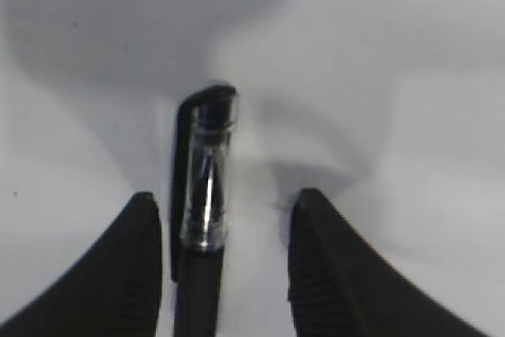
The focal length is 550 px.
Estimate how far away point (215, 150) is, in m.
0.116
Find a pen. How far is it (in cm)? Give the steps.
Pixel: (199, 226)
Edge pixels: (170, 231), (225, 235)
Size in the image = sqrt((225 - 170)**2 + (235 - 231)**2) = 55 px
Actual size ~ 1.2 cm
Distance = focal length * actual size / size in the image = 550 * 1.2 / 55 = 12.0 cm
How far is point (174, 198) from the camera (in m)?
0.122
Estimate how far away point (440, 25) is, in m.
0.102
